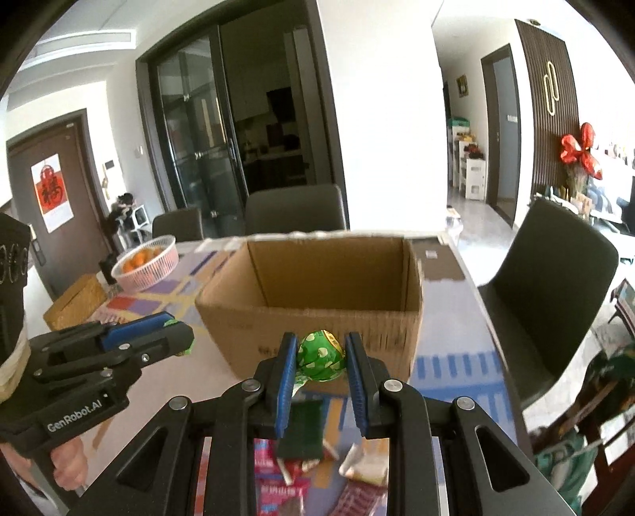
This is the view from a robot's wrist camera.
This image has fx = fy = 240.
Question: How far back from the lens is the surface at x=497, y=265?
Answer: 161.9 centimetres.

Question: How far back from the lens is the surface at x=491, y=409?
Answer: 21.4 centimetres.

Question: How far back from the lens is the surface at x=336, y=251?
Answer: 32.6 centimetres.

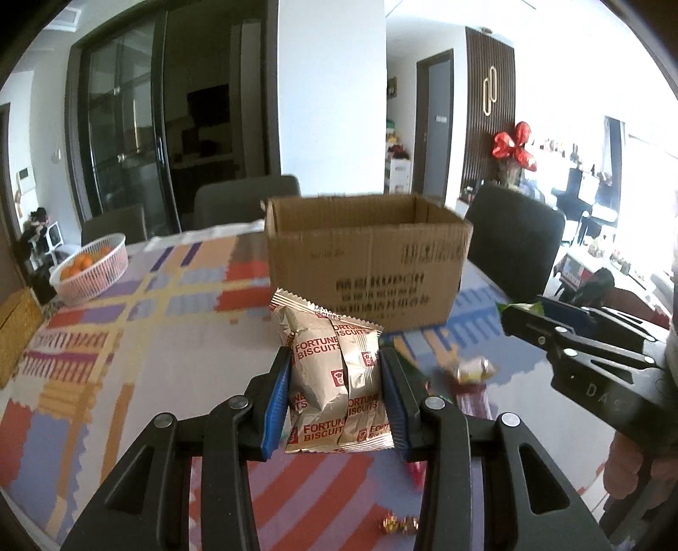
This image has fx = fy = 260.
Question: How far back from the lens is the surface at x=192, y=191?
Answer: 292.4 centimetres.

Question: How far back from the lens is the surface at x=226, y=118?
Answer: 264.0 centimetres.

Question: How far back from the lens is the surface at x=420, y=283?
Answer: 29.2 centimetres.

